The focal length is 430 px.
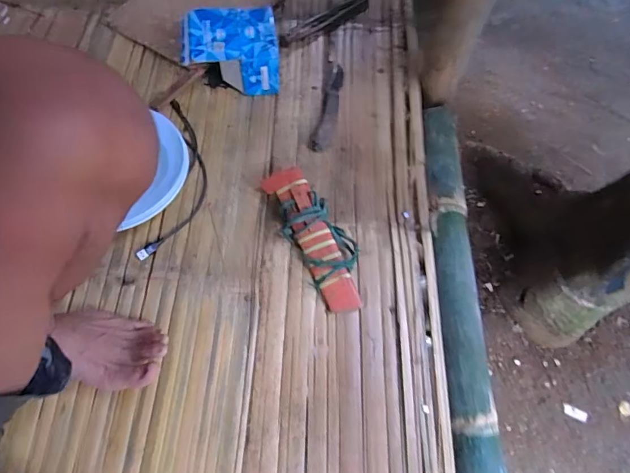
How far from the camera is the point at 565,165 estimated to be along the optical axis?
161.7cm

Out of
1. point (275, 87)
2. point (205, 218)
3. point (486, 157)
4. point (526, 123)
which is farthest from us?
point (526, 123)

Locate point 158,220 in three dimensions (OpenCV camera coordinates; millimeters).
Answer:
(-238, -24, 650)

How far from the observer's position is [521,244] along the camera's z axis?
144.2 cm

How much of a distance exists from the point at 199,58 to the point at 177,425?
55.0cm

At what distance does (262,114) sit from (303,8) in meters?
0.295

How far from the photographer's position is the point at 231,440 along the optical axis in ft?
1.725

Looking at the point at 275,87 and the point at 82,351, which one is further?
the point at 275,87

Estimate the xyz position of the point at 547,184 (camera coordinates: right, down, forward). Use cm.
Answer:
(71.4, -15.9, 131.7)

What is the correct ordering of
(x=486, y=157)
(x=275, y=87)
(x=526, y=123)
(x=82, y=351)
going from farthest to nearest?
1. (x=526, y=123)
2. (x=486, y=157)
3. (x=275, y=87)
4. (x=82, y=351)

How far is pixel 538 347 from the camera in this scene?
132.4 cm

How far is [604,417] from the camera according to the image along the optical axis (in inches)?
50.86

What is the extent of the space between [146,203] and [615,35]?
2.240 meters

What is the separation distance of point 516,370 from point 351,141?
962mm

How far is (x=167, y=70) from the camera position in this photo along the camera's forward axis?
31.20 inches

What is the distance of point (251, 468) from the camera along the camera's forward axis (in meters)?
0.513

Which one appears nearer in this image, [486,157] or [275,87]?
[275,87]

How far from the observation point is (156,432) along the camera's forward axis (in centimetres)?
52.5

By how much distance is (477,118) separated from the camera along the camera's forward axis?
65.98 inches

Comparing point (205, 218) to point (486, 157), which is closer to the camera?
point (205, 218)

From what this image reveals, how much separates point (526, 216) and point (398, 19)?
821 mm

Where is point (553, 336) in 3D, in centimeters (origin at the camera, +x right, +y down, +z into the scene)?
(71.1, 29.8, 127.9)

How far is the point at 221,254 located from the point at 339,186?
0.216 m
